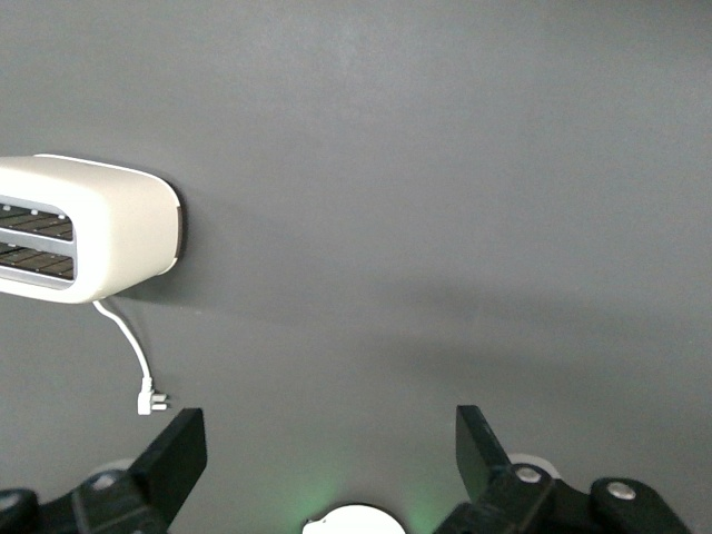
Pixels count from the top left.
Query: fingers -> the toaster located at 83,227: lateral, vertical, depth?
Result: left 25.7 cm, up 8.3 cm and forward 25.7 cm
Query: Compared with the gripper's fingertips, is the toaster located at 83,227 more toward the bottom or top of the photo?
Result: top
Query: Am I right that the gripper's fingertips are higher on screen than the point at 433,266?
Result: no
